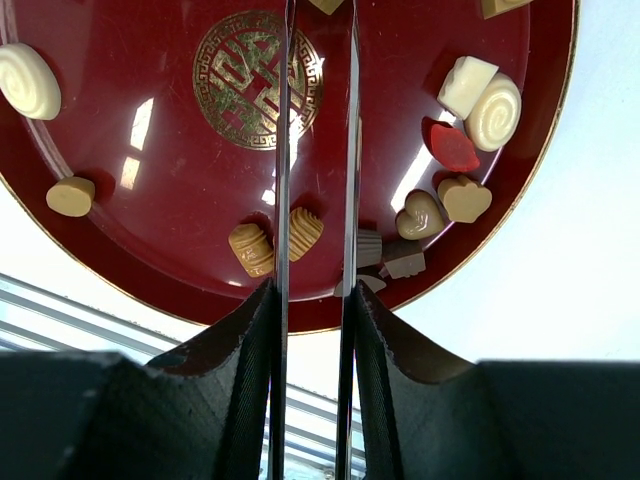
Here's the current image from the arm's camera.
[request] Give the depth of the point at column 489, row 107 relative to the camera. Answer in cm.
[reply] Looks like 19.3 centimeters.
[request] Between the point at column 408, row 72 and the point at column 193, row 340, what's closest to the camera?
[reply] It looks like the point at column 193, row 340 is nearer.
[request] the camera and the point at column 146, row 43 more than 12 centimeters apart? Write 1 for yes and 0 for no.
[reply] 1
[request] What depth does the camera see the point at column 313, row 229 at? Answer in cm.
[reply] The depth is 21.9 centimeters.
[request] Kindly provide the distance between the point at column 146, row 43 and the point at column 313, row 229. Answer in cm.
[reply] Approximately 13.1 centimeters.
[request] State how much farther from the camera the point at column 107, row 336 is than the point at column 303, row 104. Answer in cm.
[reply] It's 8.3 centimeters deeper.
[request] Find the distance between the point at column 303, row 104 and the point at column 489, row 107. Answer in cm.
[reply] They're about 9.5 centimeters apart.
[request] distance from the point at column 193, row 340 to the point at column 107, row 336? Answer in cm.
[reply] About 25.2 centimeters.
